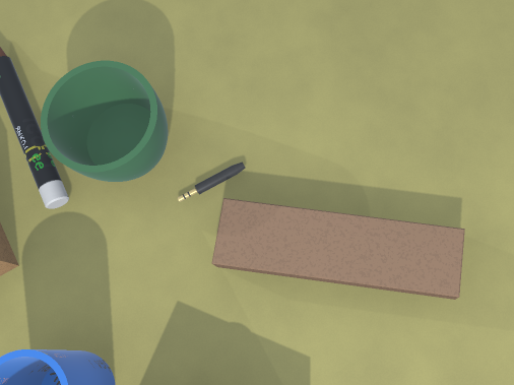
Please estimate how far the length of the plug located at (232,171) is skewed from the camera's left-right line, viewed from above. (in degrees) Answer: 27 degrees.
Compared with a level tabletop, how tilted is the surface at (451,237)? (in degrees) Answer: 0 degrees.
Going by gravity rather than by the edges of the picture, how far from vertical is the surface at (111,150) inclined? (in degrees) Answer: 90 degrees.
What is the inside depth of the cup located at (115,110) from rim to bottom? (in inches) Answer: 2.0 inches.
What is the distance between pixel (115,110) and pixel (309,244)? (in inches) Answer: 6.6 inches.
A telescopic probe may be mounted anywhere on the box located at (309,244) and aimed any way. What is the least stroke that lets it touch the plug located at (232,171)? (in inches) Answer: 0.6 inches.
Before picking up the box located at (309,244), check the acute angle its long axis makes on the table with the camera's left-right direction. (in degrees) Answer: 9 degrees.
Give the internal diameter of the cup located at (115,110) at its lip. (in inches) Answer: 2.5 inches.
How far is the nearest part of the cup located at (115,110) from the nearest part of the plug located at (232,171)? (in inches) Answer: 1.0 inches.
